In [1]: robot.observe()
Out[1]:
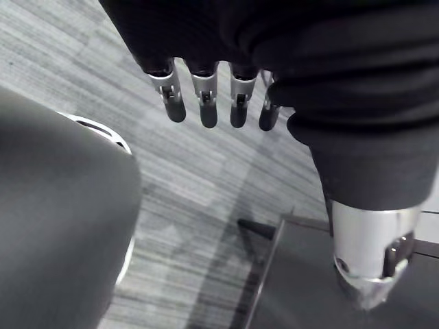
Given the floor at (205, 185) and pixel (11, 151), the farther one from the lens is the floor at (205, 185).
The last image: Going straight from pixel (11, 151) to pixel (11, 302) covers 7 cm.
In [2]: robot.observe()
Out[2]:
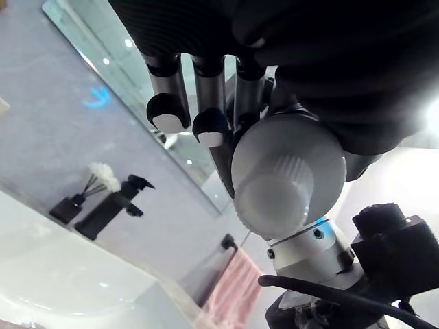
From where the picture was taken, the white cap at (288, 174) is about 8 cm away.
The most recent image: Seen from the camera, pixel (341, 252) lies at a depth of 11 cm.
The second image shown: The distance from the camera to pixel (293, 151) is 9 cm.
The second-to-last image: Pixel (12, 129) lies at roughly 11 cm from the camera.
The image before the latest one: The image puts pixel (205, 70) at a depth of 12 cm.
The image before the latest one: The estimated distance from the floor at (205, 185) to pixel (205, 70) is 55 cm.
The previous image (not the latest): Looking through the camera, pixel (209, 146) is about 67 cm away.
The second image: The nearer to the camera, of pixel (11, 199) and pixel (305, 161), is pixel (305, 161).
